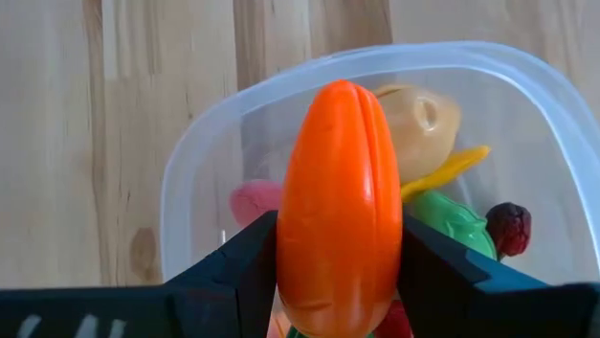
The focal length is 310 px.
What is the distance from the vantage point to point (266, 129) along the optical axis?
0.187 metres

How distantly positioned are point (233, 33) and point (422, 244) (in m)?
0.173

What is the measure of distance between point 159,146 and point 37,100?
0.103 meters

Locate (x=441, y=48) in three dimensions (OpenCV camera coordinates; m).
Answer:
(0.079, -0.067, 0.170)

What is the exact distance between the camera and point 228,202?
0.615 feet

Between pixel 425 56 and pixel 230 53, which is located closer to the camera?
pixel 425 56

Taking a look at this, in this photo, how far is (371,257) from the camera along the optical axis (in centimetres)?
7.9

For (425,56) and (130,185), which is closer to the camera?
(425,56)

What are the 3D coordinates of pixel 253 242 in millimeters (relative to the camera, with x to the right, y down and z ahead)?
(-12, 19, 78)

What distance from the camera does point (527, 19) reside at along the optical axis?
164 millimetres

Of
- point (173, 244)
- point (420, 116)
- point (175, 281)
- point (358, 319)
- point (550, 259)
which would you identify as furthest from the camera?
point (173, 244)

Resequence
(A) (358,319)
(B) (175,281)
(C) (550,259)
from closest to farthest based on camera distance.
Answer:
1. (B) (175,281)
2. (A) (358,319)
3. (C) (550,259)

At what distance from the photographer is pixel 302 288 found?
83 millimetres

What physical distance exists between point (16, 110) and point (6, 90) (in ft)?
0.062

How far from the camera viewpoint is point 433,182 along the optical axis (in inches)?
5.26

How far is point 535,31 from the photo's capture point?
163 mm

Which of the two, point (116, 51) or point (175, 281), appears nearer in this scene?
point (175, 281)

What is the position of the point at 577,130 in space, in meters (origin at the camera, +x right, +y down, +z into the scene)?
(0.143, -0.020, 0.155)

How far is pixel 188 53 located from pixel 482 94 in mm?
177

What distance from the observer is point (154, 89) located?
0.202 metres

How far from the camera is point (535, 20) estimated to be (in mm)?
164

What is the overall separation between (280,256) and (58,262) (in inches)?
7.86

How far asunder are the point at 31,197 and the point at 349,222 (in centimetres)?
24.0
